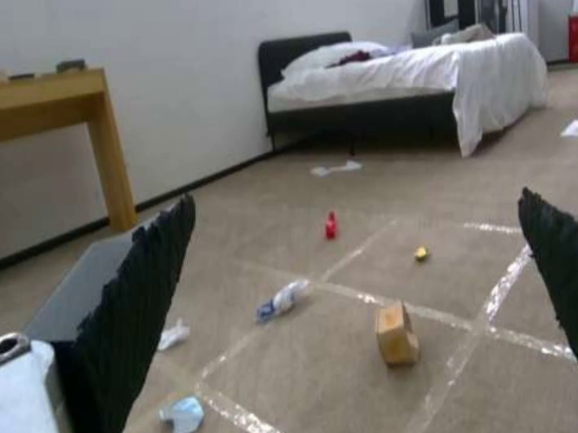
Looking at this photo, what's the depth of the spot at pixel (x=278, y=421) (centimetres)? Tell me briefly.
=> 93 centimeters or so.
Depth to the spot at pixel (x=337, y=187), please. Answer in centimetres. Tell me briefly.
=> Depth: 249 centimeters.
Which of the spot at pixel (x=307, y=223) and the spot at pixel (x=429, y=114) is at the greater distance from the camera? Tell me briefly.
=> The farther one is the spot at pixel (x=429, y=114).
Please tell me the depth of the spot at pixel (x=35, y=151) as seen from the camera. Answer in centimetres. Tell me briefly.
=> That's 263 centimeters.
